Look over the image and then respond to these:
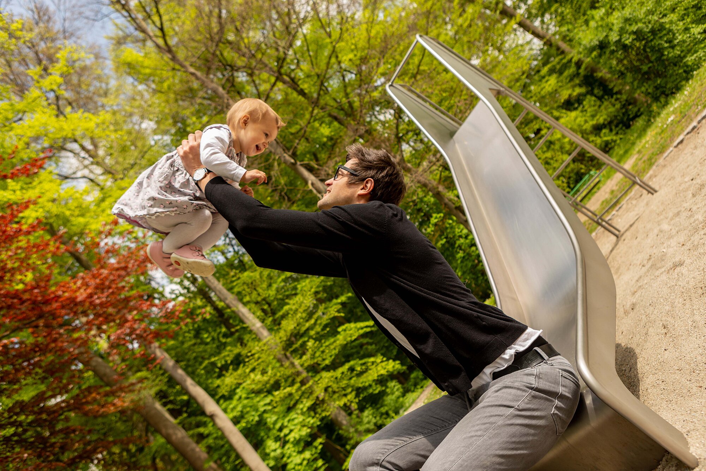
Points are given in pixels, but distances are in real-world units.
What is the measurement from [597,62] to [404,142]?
14.6ft

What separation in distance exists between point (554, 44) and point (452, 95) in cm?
680

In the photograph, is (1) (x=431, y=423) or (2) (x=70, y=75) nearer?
(1) (x=431, y=423)

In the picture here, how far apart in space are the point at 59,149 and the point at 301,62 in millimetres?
5741

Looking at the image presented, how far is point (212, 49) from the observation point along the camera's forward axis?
8844 millimetres

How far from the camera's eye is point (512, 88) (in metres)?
11.1

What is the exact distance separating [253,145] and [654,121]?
903cm

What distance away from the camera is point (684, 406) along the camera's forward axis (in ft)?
6.18

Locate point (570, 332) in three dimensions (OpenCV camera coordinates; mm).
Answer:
(1039, 463, 2258)

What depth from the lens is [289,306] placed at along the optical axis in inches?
291

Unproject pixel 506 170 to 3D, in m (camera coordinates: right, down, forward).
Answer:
(1.12, -0.47, 3.44)

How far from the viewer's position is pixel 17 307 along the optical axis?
5.69 m

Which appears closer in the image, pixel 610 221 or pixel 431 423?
pixel 431 423

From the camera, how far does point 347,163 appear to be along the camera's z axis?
2297 mm

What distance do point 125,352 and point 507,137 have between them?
8.54 metres

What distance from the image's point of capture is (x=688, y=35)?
7.87 meters

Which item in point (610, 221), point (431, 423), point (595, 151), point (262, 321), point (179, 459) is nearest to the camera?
point (431, 423)

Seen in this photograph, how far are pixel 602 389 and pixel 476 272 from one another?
10.0 m

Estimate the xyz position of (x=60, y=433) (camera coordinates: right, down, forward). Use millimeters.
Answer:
(-3877, 2618, 6270)

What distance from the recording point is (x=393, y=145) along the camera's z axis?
9148 millimetres

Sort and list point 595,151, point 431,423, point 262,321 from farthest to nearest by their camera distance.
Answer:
1. point 262,321
2. point 595,151
3. point 431,423

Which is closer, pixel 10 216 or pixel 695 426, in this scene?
pixel 695 426

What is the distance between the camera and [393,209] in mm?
2047
